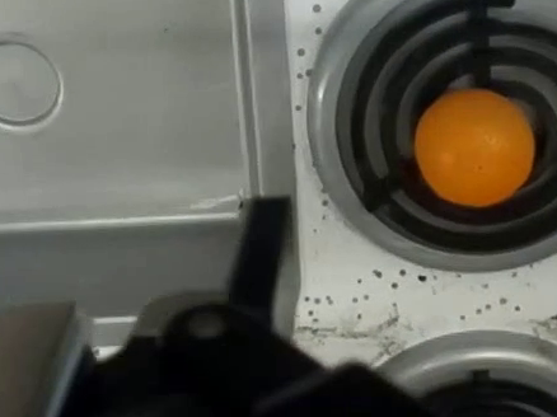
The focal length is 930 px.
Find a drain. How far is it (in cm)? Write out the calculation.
Pixel: (15, 85)
Edges: (15, 41), (15, 126)
Span in pixels = 126 − 41 = 85 px
Physical span ≈ 4.0 cm
Depth = focal length × physical span / span in pixels = 930 × 4.0 / 85 = 43.8 cm
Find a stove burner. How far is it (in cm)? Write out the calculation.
Pixel: (462, 47)
Edges: (408, 17), (544, 235)
Span in pixels = √((544 − 408)² + (235 − 17)²) = 257 px
Physical span ≈ 9.6 cm
Depth = focal length × physical span / span in pixels = 930 × 9.6 / 257 = 34.7 cm
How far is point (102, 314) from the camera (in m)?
0.384
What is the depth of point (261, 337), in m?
0.112
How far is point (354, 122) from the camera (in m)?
0.348
